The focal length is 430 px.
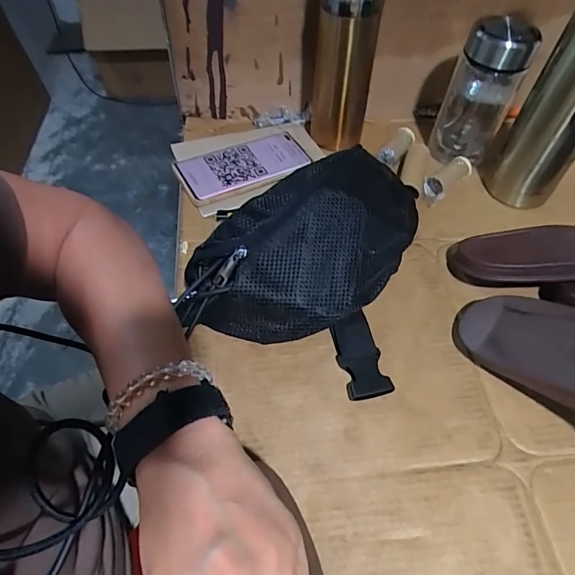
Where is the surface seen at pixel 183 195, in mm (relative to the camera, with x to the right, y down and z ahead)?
(-125, -111, 512)

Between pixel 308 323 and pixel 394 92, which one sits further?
pixel 394 92

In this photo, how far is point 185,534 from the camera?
0.603 feet

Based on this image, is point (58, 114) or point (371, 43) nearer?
point (371, 43)

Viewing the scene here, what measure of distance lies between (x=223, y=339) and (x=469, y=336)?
226mm

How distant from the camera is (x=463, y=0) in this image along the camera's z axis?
1.662 feet

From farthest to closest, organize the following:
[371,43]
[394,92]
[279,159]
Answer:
[394,92] → [279,159] → [371,43]

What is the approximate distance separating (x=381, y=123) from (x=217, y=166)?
26.3cm

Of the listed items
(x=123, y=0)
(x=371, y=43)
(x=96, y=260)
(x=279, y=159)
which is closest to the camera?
(x=96, y=260)

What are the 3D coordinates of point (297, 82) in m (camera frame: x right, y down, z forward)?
(0.014, -0.286, 0.595)

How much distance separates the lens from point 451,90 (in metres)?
0.524

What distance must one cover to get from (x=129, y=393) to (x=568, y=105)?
0.494m

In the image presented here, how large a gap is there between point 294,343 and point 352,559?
0.176m

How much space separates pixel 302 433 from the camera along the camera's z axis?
352 mm

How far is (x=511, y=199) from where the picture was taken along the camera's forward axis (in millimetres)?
535

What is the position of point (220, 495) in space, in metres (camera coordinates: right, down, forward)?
(-0.031, 0.095, 0.196)

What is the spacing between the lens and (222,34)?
52.9cm

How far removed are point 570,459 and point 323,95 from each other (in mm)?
517

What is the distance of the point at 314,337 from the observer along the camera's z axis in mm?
404

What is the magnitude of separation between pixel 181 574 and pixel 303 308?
23.5cm

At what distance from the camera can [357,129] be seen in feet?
1.879

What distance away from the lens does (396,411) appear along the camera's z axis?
36.8 cm

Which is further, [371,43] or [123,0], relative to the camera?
[123,0]
